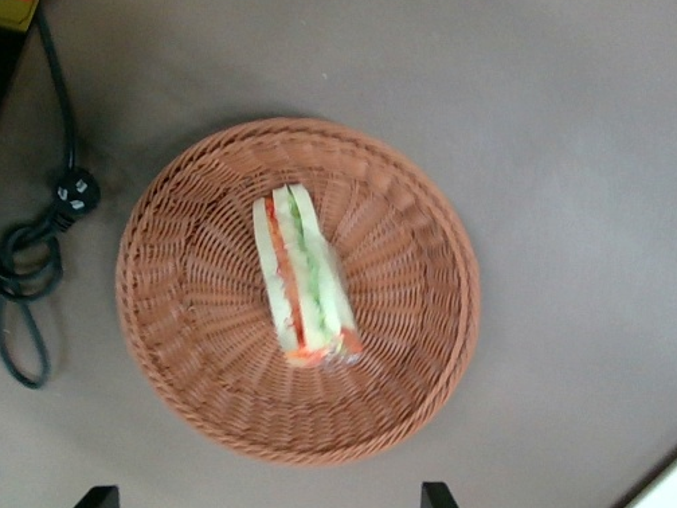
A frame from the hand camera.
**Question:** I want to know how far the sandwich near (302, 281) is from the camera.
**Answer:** 0.371 m

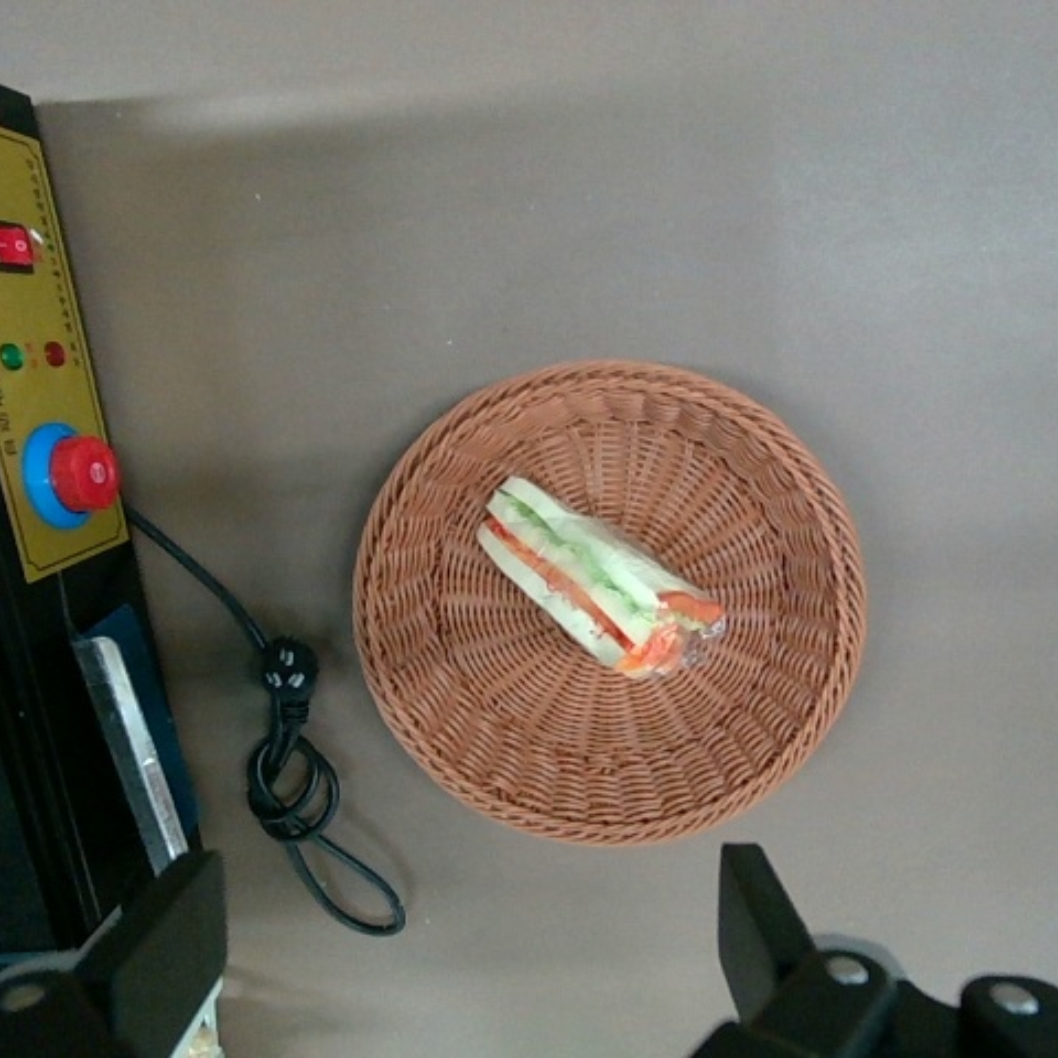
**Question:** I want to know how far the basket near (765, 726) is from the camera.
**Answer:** 0.525 m

